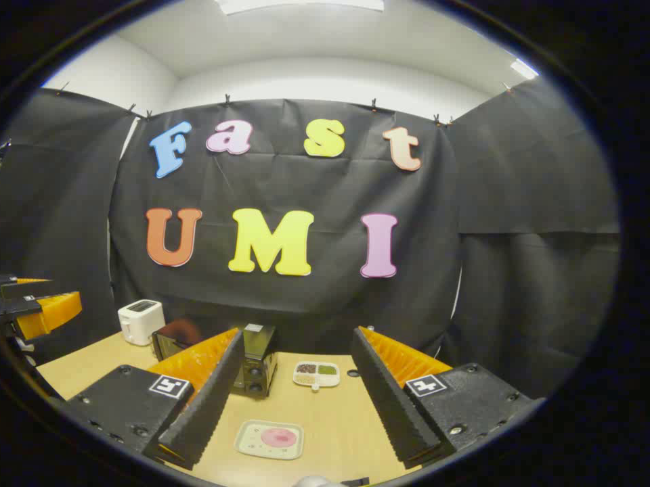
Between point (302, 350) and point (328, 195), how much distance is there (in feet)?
2.705

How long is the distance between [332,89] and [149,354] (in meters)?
1.842

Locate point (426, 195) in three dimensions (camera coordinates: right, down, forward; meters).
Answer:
(0.516, -0.270, 0.977)

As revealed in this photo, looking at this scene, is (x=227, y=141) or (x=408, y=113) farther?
(x=408, y=113)

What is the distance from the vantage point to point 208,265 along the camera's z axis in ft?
2.681

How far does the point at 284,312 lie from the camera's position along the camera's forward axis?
2.940 ft

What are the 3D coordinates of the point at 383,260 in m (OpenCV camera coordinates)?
(0.264, 0.086, 0.941)

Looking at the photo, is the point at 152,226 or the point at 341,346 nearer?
the point at 152,226

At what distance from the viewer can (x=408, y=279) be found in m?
0.947

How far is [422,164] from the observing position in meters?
0.999

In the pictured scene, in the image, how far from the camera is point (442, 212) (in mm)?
974

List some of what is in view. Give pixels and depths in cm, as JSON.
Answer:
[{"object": "oven", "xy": [254, 365], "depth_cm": 44.6}]

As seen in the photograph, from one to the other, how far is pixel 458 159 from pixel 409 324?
3.353 ft

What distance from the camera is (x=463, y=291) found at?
2.941 feet

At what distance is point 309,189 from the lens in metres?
0.955

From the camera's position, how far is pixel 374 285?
93.5cm

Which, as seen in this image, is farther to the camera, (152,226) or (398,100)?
(398,100)

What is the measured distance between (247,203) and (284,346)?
2.517 feet
